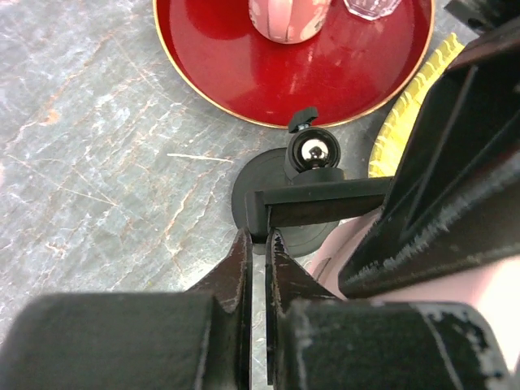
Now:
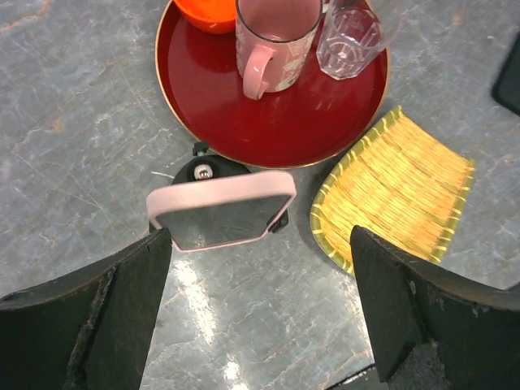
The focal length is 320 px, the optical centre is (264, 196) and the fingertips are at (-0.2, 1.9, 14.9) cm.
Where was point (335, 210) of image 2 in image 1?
[393, 166]
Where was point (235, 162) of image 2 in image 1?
[269, 127]
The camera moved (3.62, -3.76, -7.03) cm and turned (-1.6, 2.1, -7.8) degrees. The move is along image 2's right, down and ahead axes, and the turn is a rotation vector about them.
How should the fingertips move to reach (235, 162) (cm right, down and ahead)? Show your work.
In image 1: (269, 127)
Lens distortion: small
Corrected for the turn = (269, 127) rotated by (1.6, -2.1, 7.8) degrees = (267, 118)
Disparity in y = 118 - 162 = -44 px
Pixels from centre = 118 - 196 = -78 px
Depth = (focal length × move down - pixels from centre × move ahead) / disparity = (320 × (-3.76) - (-78) × (-7.03)) / (-44) = (-1203.2 - 548.34) / (-44) = -1751.54 / (-44) = 39.8 cm
Right of the camera = (x - centre x) × depth / focal length = (235 - 264) × 39.8 / 320 = -3.6 cm
Down from the camera = (y - centre y) × depth / focal length = (162 - 196) × 39.8 / 320 = -4.2 cm
Offset = (right, down, depth) - fingertips = (-3.6, -4.2, 39.8) - (-0.2, 1.9, 14.9) = (-3.4, -6.1, 24.9) cm
Between the fingers? no
